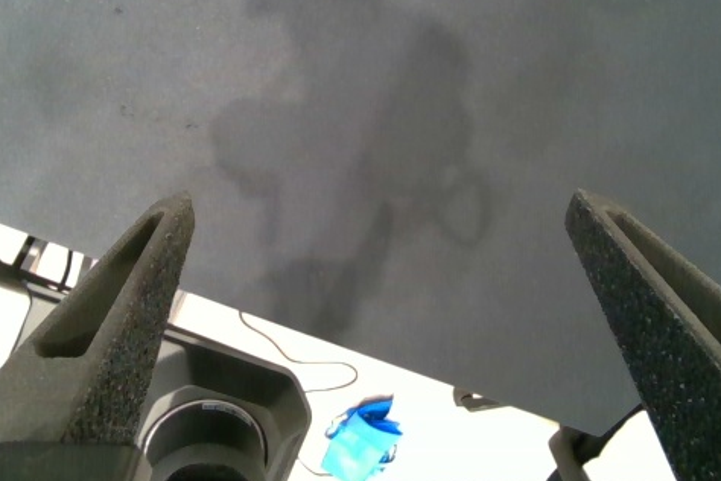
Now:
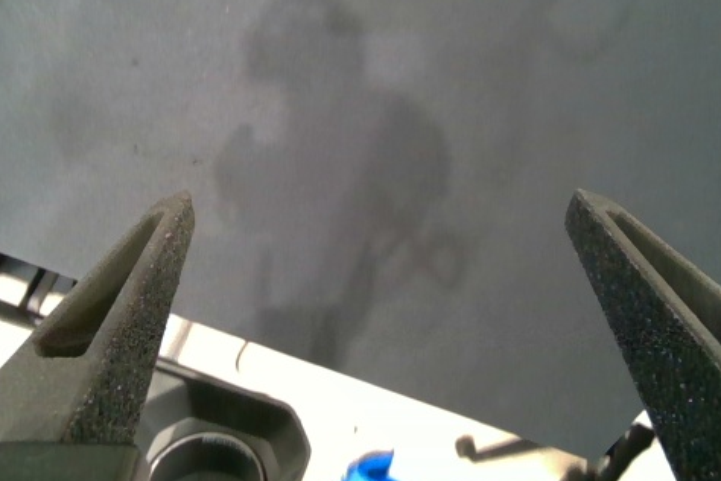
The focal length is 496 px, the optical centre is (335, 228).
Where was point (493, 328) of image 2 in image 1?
[506, 305]
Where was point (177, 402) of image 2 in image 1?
[176, 368]
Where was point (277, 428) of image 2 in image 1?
[277, 396]
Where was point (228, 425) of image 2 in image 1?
[228, 393]
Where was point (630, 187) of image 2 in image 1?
[668, 163]
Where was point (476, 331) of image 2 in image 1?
[488, 308]
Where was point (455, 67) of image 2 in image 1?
[484, 23]
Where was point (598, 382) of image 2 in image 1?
[611, 362]
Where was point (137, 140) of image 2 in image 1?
[124, 100]
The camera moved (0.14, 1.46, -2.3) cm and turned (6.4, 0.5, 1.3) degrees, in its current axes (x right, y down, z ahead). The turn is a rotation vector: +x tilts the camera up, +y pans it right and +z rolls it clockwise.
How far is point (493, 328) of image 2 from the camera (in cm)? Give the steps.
Match in image 1: (506, 305)
Lens distortion: small
With the camera's turn undone = (506, 305) rotated by (-6.4, -0.5, -1.3) degrees = (508, 359)
Parallax in y = 359 - 328 = 31 px
Pixels from centre = 359 - 228 = 131 px
Depth = (focal length * move down - pixels from centre * move ahead) / parallax = (496 * 1.46 - 131 * (-2.3)) / 31 = (724.16 - (-301.3)) / 31 = 1025.46 / 31 = 33.1 cm
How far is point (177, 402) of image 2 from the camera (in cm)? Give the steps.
Match in image 1: (176, 368)
Lens distortion: small
With the camera's turn undone = (176, 368) rotated by (-6.4, -0.5, -1.3) degrees = (169, 434)
Parallax in y = 434 - 402 = 32 px
Pixels from centre = 434 - 228 = 206 px
Depth = (focal length * move down - pixels from centre * move ahead) / parallax = (496 * 1.46 - 206 * (-2.3)) / 32 = (724.16 - (-473.8)) / 32 = 1197.96 / 32 = 37.4 cm
